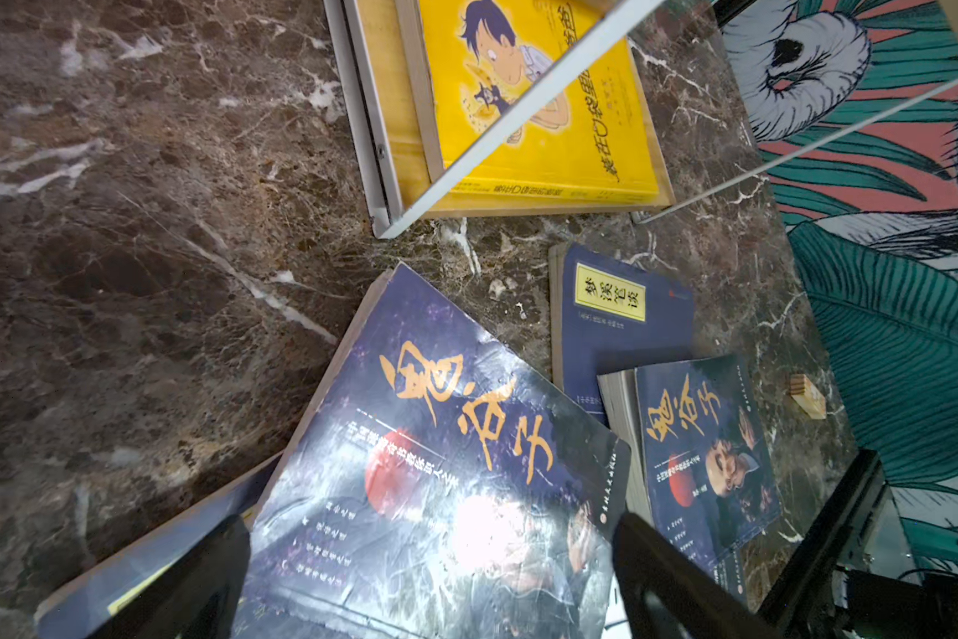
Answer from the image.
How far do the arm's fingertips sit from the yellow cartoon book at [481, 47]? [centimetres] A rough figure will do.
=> 25 cm
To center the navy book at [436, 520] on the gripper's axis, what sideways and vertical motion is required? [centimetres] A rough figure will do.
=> right 1 cm, down 8 cm
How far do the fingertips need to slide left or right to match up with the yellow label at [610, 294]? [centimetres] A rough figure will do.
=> right 16 cm
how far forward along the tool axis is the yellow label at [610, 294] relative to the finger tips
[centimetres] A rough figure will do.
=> 23 cm
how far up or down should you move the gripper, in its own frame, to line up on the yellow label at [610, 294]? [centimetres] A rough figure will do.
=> down 3 cm
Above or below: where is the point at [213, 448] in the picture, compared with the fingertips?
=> above
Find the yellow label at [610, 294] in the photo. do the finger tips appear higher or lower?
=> lower
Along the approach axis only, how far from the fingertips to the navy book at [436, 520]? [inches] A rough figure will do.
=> 3 in
